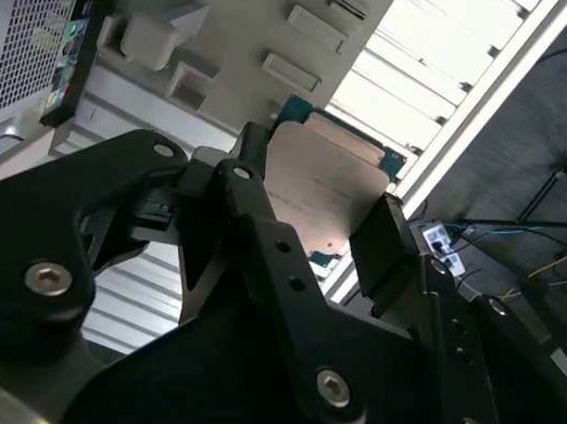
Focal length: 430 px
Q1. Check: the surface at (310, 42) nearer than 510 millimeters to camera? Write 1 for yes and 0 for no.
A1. 1

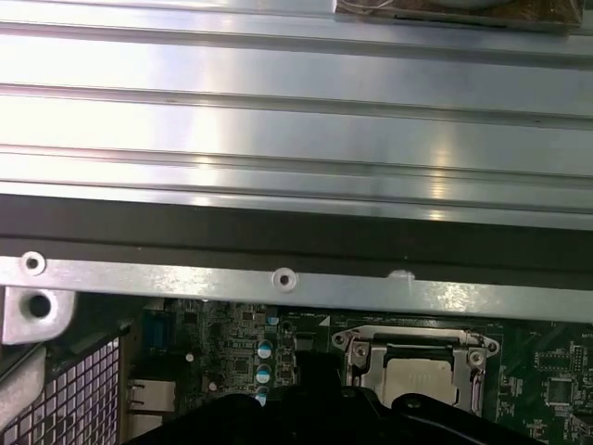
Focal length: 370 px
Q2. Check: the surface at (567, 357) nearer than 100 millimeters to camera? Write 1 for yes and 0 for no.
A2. 0

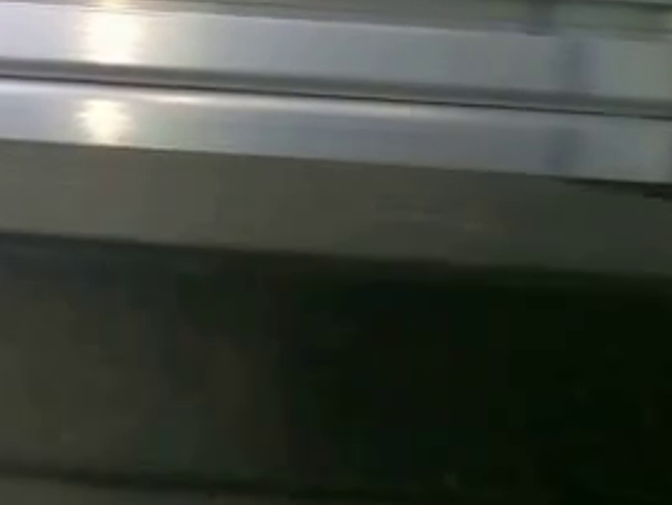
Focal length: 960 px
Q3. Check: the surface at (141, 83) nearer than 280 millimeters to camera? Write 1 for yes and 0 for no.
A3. 1

